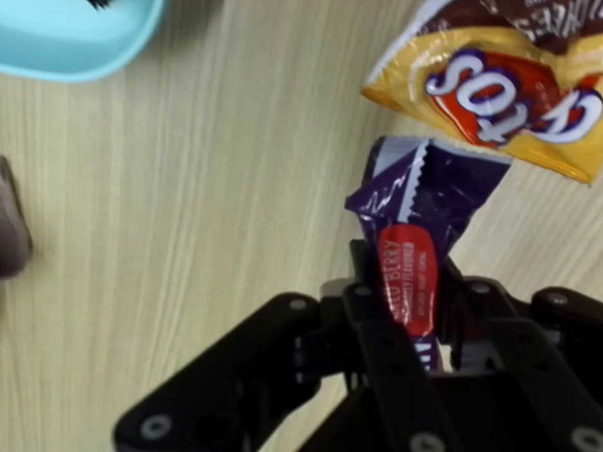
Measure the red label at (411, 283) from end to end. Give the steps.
True size ≈ 3.5 cm
Edge pixels: (401, 224), (421, 336)
Size in the image = √((421 - 401)² + (336 - 224)²) = 114 px
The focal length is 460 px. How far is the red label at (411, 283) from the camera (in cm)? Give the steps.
Depth = focal length × true size / size in the image = 460 × 3.5 / 114 = 14.1 cm
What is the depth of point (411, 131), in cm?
24.3
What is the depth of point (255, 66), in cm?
24.4
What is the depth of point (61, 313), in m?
0.356
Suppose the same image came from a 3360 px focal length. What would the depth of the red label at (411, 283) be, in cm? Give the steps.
Depth = focal length × true size / size in the image = 3360 × 3.5 / 114 = 103.2 cm
